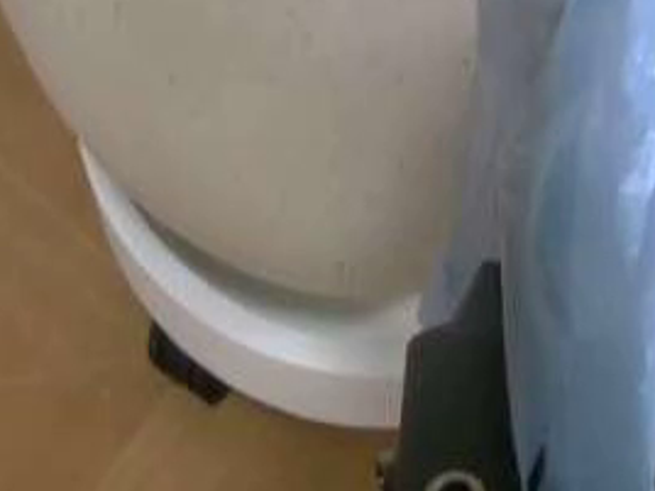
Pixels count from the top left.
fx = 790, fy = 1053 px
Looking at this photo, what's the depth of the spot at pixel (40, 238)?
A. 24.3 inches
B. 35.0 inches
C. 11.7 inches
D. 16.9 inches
A.
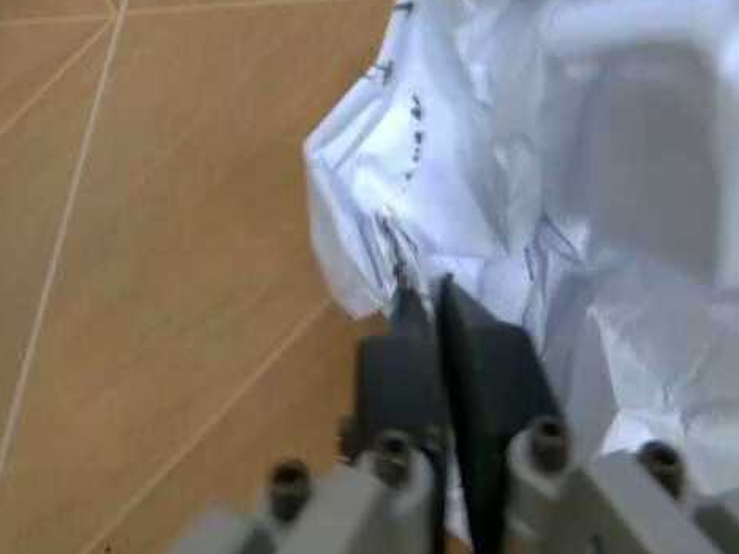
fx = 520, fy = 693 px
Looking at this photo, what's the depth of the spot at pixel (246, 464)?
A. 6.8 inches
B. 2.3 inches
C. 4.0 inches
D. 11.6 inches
A.
